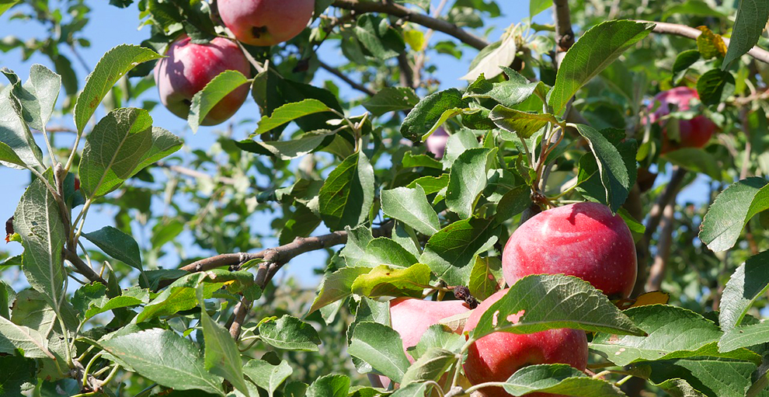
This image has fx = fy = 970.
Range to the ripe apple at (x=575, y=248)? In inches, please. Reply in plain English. Relative to the camera, the ripe apple at (x=575, y=248) sits at a depth of 22.7 inches.
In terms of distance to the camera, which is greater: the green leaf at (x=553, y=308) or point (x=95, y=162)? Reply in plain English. Given the green leaf at (x=553, y=308) and point (x=95, y=162), the farther one from the lens is point (x=95, y=162).
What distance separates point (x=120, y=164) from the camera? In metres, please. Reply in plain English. The camera sees point (x=120, y=164) at a depth of 0.606 metres.
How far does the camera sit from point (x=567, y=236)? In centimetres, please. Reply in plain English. Point (x=567, y=236) lies at roughly 57.8 centimetres from the camera.
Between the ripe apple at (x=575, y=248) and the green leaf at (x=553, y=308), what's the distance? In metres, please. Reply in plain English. Straight-line distance, the ripe apple at (x=575, y=248) to the green leaf at (x=553, y=308): 0.070 metres.
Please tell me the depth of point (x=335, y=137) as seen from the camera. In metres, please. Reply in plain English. Point (x=335, y=137) is at a depth of 0.774 metres.
